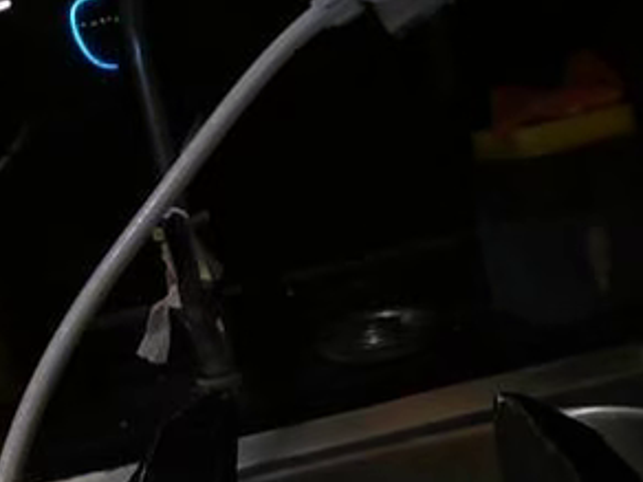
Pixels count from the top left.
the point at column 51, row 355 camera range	0.38 m
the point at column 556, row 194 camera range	0.50 m
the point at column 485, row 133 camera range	0.53 m
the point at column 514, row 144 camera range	0.49 m
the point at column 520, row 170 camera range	0.50 m
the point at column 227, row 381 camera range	0.52 m
